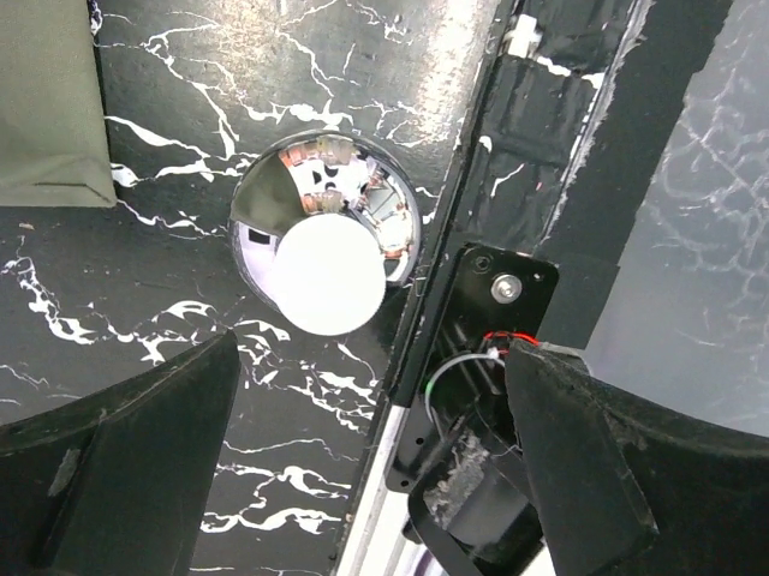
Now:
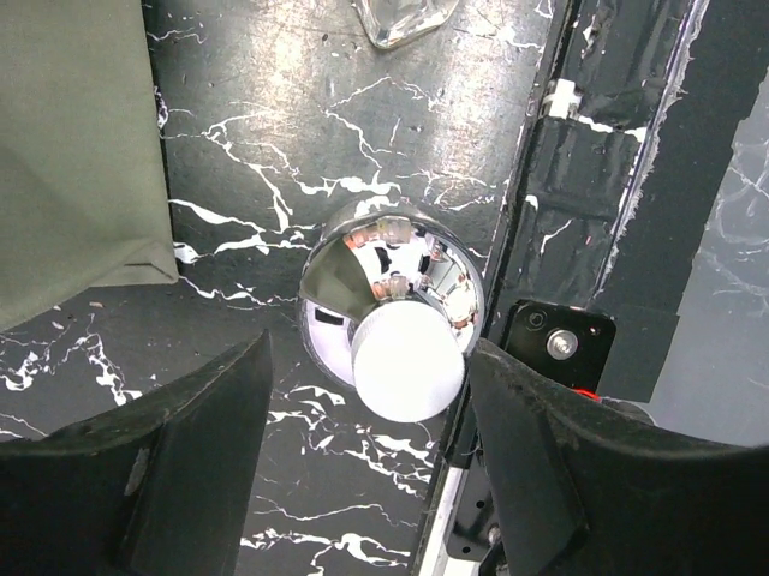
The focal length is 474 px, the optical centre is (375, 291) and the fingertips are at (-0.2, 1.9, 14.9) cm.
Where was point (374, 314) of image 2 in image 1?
[300, 226]
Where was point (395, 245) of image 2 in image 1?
[334, 167]
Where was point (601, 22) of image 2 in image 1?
out of view
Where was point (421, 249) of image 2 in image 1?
[360, 173]
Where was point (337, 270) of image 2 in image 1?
[272, 191]
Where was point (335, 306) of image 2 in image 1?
[267, 225]
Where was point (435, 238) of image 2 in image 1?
[377, 163]
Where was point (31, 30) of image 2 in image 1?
out of view
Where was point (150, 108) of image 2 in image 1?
[81, 10]
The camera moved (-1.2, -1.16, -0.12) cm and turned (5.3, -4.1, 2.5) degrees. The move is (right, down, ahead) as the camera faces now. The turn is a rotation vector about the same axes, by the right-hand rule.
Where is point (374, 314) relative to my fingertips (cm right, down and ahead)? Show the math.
Match in image 1: (300, 226)
Lens distortion: small
With the camera's turn undone = (300, 226) rotated by (-5.3, 4.1, -2.5) degrees = (333, 273)
Disparity in x = 333 - 374 = -41 px
Pixels from centre = 333 - 375 = -42 px
Depth = (focal length × move right - pixels from centre × move ahead) / disparity = (474 × (-1.2) - (-42) × (-0.12)) / (-41) = (-568.8 - 5.04) / (-41) = -573.84 / (-41) = 14.0 cm
Right of the camera = (x - centre x) × depth / focal length = (374 - 375) × 14.0 / 474 = 0.0 cm
Down from the camera = (y - centre y) × depth / focal length = (314 - 291) × 14.0 / 474 = 0.7 cm
From the fingertips = (right, down, depth) - fingertips = (0.0, 0.7, 14.0) - (-0.2, 1.9, 14.9) = (0.2, -1.2, -0.9) cm
Is that point where the fingertips would close? maybe
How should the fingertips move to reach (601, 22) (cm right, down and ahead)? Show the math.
Match in image 1: out of view, so can't triangulate
Depth by eye ≈ 26.2 cm
Right of the camera ≈ 12.7 cm
Down from the camera ≈ -15.2 cm
From the fingertips = (right, down, depth) - fingertips = (12.7, -15.2, 26.2) - (-0.2, 1.9, 14.9) = (12.9, -17.1, 11.3) cm
Is that point where the fingertips would close? no
